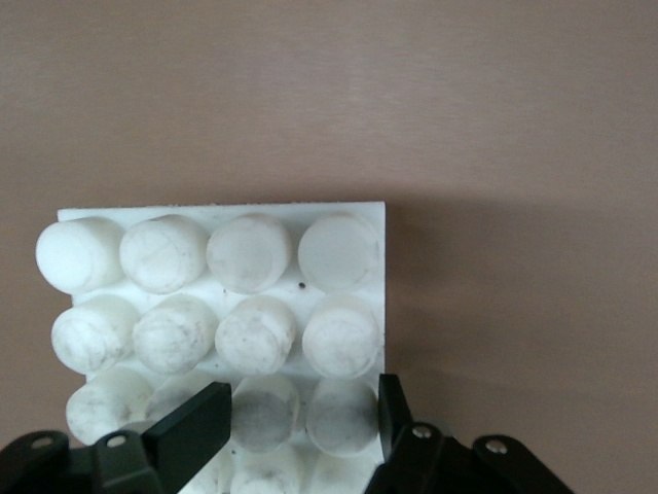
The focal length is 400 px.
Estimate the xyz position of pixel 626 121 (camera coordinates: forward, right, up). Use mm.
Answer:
(136, 101, 44)

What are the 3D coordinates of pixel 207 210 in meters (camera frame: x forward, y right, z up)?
(0.146, -0.046, 0.014)

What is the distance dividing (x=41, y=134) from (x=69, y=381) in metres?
0.109

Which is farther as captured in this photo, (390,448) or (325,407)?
(325,407)

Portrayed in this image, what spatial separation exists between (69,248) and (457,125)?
0.468ft

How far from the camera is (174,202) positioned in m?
0.158

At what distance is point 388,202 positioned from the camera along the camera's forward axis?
0.150 metres

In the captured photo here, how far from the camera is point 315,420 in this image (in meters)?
0.146

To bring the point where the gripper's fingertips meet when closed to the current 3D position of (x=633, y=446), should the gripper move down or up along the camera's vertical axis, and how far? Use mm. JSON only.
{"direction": "down", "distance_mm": 20}

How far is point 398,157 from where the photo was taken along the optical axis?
14.6cm

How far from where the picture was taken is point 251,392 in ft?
0.485

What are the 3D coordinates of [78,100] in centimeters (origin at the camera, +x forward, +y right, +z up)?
(15.4, -9.9, 5.8)

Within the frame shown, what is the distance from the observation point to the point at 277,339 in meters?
0.141

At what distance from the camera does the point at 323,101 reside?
144mm

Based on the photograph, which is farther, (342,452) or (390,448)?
(342,452)

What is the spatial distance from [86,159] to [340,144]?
102 mm

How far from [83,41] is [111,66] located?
1.4 centimetres

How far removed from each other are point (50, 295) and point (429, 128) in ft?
0.568

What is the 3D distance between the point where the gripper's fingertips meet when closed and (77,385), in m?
0.107

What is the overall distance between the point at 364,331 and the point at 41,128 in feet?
0.492

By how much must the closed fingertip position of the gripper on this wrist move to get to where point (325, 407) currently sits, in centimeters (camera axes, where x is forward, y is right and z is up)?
(-1.9, 0.9, 0.2)

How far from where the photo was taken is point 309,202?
6.00 inches

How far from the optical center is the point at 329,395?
0.480ft

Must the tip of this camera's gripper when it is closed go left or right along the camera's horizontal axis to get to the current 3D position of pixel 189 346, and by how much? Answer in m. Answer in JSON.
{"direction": "left", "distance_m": 0.041}
